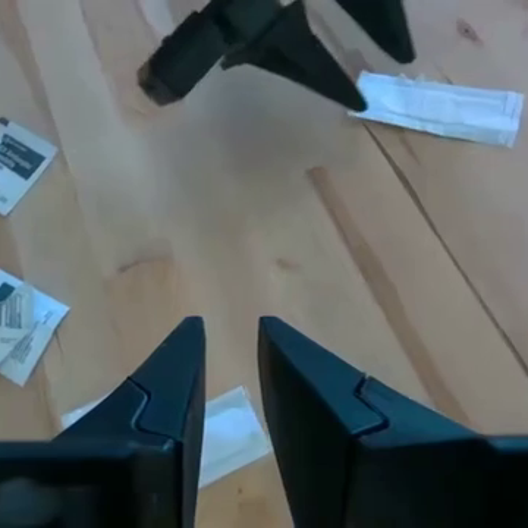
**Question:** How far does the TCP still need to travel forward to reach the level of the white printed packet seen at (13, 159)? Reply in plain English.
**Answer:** Along where the gripper points, the separation between its tips and the white printed packet seen at (13, 159) is 224 millimetres.

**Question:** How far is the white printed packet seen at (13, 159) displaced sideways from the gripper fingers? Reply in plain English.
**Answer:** To line the gripper up with the white printed packet seen at (13, 159), it needs to move 131 millimetres left.

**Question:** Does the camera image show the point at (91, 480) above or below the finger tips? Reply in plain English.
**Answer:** In the camera image, the point at (91, 480) is below the finger tips.

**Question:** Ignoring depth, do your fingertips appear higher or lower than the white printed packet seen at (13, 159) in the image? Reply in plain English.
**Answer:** In the image, the fingertips appear lower than the white printed packet seen at (13, 159).

